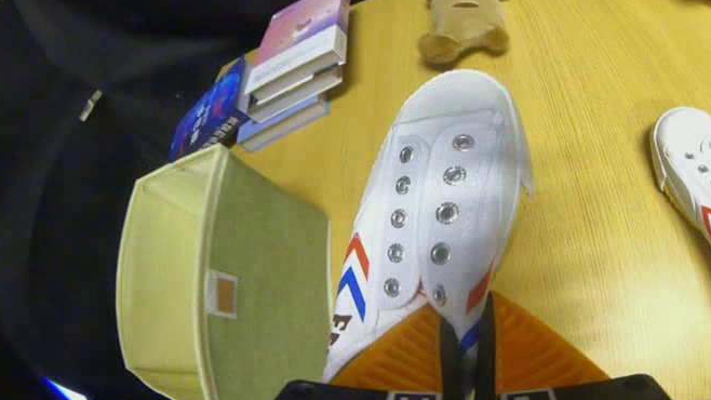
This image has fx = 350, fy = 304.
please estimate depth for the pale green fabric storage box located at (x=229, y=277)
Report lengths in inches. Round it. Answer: around 11 inches
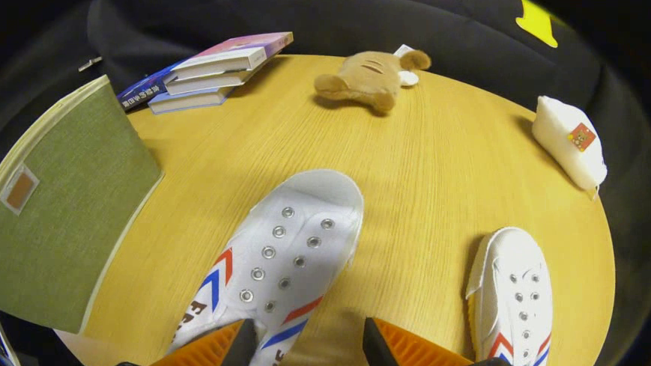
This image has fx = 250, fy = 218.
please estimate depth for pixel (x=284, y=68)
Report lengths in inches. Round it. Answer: around 20 inches
